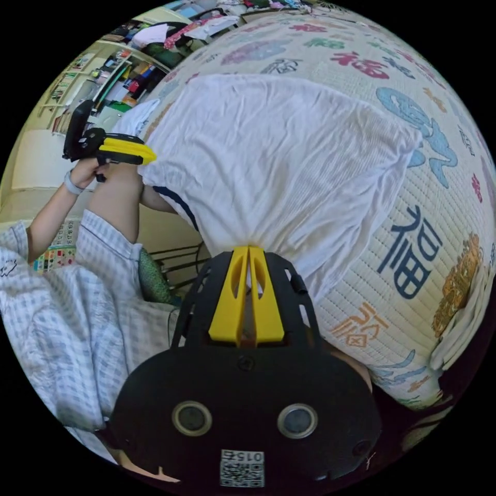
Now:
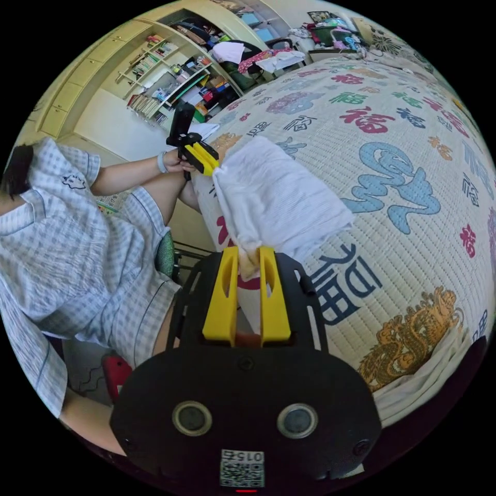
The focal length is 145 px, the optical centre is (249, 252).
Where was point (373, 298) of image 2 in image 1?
[438, 258]
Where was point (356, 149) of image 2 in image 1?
[373, 93]
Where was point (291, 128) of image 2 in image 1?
[274, 71]
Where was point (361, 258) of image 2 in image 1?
[426, 220]
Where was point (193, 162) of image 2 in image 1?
moved
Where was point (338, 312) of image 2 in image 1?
[416, 283]
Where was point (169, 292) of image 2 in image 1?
hidden
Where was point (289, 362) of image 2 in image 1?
on the gripper
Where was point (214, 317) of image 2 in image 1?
moved
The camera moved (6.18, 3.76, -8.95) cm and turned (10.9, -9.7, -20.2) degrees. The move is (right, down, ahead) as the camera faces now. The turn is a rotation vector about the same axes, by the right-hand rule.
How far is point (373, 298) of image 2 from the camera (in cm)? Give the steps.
Match in image 1: (438, 258)
Lens distortion: too large to triangulate
Depth ≈ 11.4 cm
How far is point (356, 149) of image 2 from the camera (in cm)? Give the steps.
Match in image 1: (373, 93)
Lens distortion: too large to triangulate
Depth ≈ 15.4 cm
